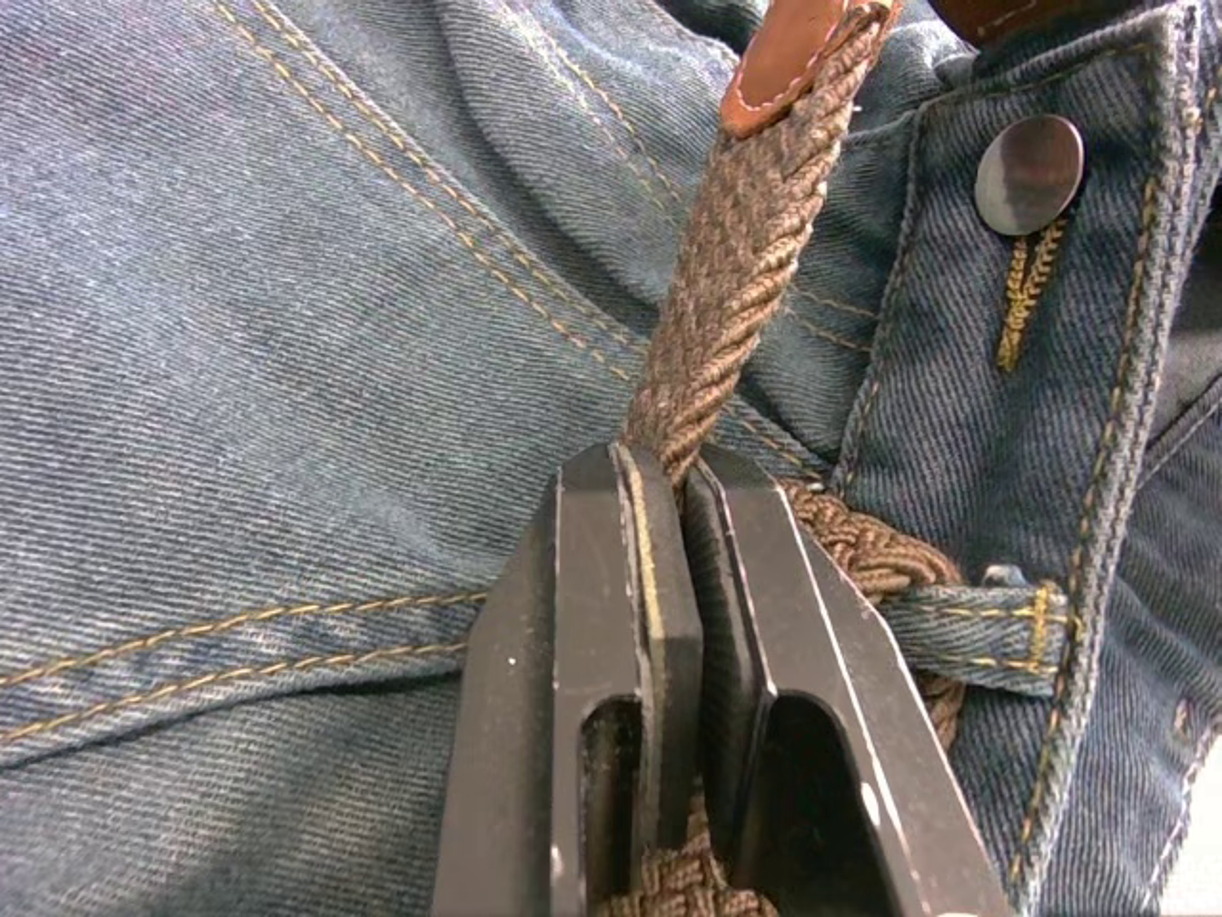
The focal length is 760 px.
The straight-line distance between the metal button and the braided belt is 0.05 metres.
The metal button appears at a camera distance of 0.11 metres.
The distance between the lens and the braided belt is 0.09 metres.
